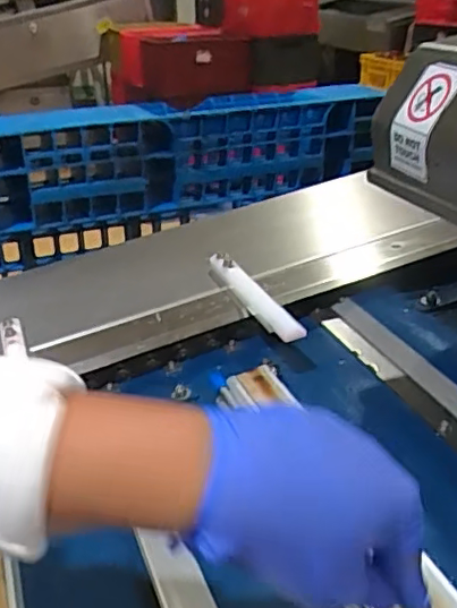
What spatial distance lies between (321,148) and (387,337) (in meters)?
0.677

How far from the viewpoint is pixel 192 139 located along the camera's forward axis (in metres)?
1.144

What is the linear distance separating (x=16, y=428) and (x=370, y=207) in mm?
667

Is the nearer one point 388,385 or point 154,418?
point 154,418

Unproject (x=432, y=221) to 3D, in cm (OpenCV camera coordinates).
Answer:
(23.3, -9.3, 77.4)

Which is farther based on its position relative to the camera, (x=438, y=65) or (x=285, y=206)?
(x=285, y=206)

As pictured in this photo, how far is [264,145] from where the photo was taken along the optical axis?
119.5cm

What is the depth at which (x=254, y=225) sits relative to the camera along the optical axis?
0.851 meters

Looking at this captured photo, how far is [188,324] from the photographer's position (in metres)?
0.660

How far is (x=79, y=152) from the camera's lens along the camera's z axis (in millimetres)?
1059

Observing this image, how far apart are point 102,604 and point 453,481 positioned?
253mm

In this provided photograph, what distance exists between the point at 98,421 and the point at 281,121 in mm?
1012

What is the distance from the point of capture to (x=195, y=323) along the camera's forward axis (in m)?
0.666

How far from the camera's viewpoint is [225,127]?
1.148 meters

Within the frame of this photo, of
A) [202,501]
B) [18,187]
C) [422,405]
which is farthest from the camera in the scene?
[18,187]

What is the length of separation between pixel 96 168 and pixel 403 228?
559 millimetres

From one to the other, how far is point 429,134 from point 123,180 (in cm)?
68.0

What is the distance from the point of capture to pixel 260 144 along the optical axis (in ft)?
3.916

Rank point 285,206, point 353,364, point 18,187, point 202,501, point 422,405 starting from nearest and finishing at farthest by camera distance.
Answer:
point 202,501
point 422,405
point 353,364
point 285,206
point 18,187

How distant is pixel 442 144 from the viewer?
0.519 meters

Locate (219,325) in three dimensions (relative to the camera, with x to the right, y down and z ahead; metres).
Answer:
(-0.009, 0.022, 0.659)

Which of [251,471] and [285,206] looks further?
[285,206]

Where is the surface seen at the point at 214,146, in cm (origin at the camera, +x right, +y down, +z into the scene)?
(-2.4, -26.9, 116.6)
